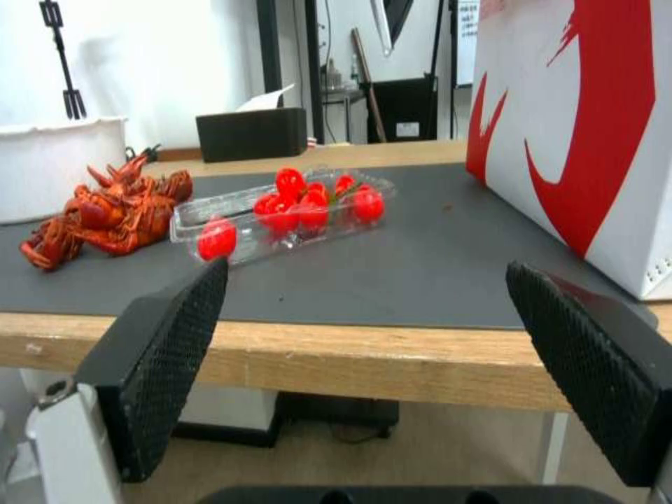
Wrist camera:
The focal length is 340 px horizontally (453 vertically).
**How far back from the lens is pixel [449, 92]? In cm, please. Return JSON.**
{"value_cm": 252.5}

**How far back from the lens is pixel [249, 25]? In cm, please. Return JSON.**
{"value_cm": 95.2}

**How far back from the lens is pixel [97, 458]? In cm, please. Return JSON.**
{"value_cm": 6.2}

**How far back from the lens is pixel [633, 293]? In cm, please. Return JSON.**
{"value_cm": 19.6}

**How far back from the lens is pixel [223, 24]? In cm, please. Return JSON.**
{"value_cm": 84.8}

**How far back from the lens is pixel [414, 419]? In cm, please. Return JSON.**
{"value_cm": 115.4}

